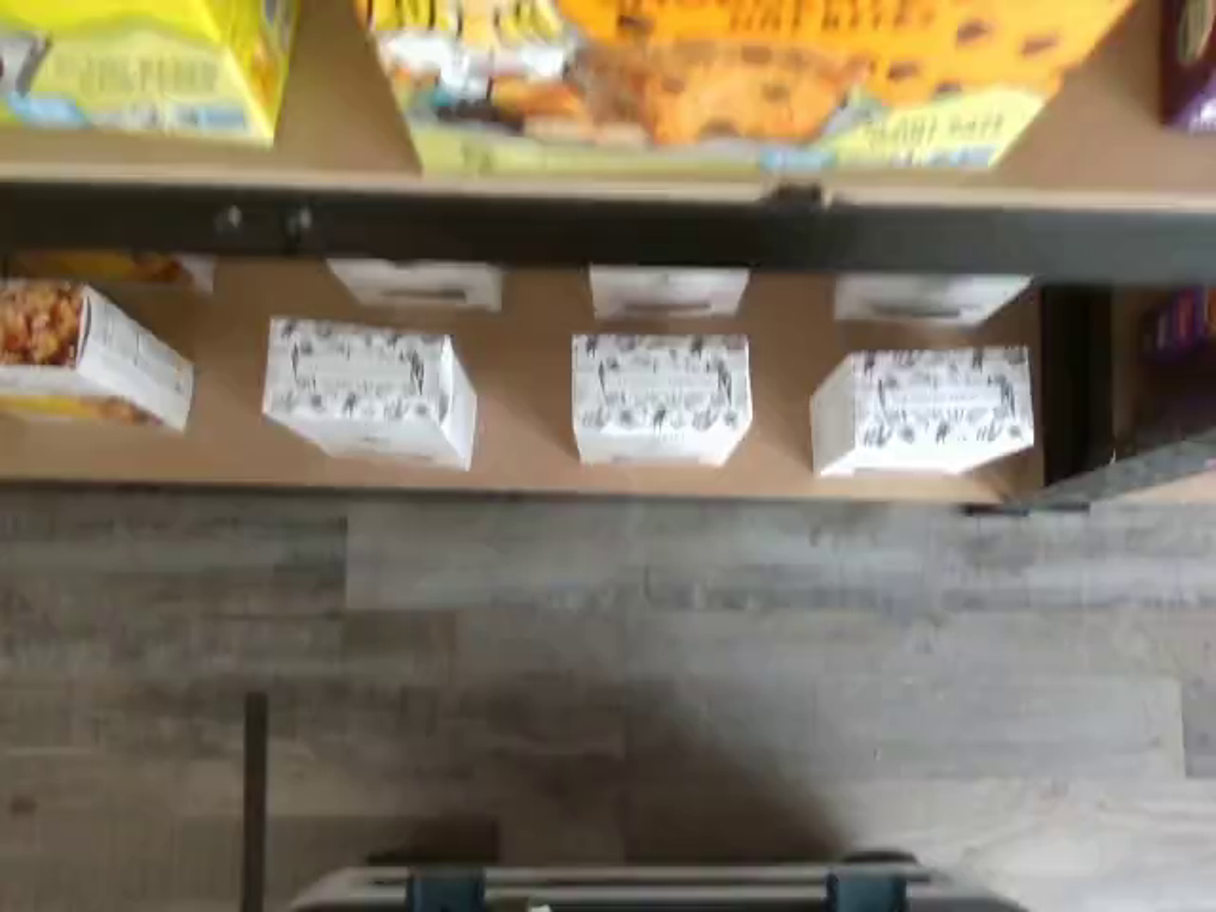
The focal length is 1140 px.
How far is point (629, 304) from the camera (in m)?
0.94
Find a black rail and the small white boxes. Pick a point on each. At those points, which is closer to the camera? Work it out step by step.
Black rail: at (608, 228), depth ~ 33.8 cm
Small white boxes: at (660, 399), depth ~ 77.9 cm
Depths: 33.8 < 77.9
Closer: black rail
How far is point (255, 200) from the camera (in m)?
0.32
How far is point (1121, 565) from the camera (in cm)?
101.7
